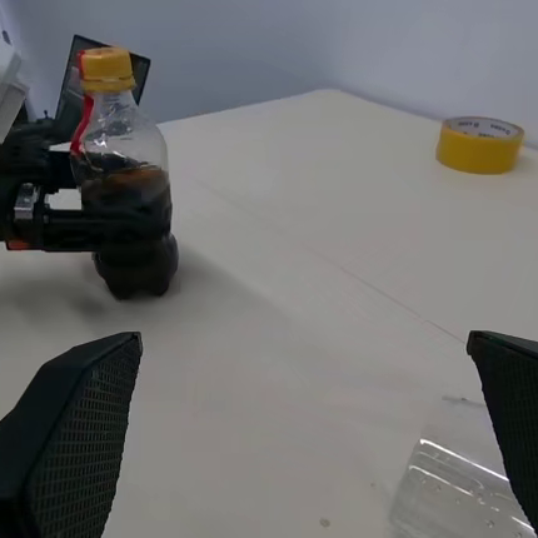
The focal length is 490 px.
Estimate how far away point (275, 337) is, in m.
0.340
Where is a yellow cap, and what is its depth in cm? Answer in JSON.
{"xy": [106, 71], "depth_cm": 28.5}
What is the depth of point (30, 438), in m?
0.062
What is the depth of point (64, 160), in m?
0.318
